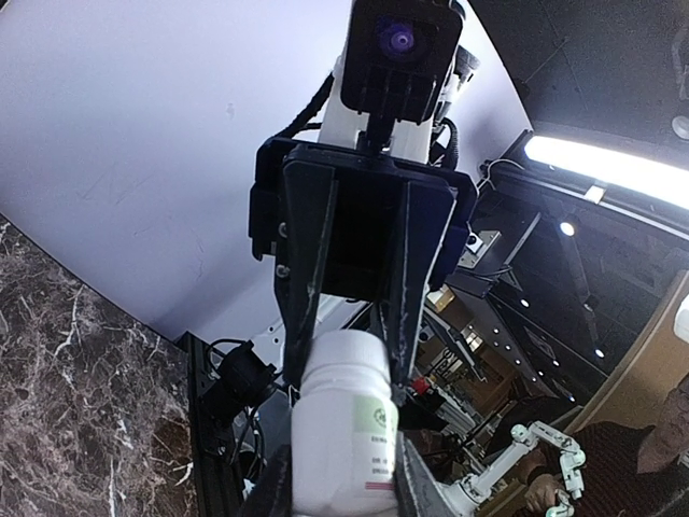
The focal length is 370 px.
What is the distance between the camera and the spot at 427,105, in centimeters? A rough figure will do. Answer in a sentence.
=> The range from the camera to the spot at 427,105 is 12 centimeters.
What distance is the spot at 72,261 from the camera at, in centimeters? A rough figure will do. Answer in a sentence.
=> In this image, the depth of the spot at 72,261 is roughly 58 centimeters.
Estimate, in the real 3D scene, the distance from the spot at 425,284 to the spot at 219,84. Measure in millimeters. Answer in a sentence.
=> The spot at 425,284 and the spot at 219,84 sit about 593 millimeters from each other.
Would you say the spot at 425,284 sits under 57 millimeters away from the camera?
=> No.
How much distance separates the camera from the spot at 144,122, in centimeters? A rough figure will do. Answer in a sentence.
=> The range from the camera to the spot at 144,122 is 55 centimeters.
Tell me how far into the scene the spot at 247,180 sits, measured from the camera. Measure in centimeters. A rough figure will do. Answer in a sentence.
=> The spot at 247,180 sits 65 centimeters from the camera.
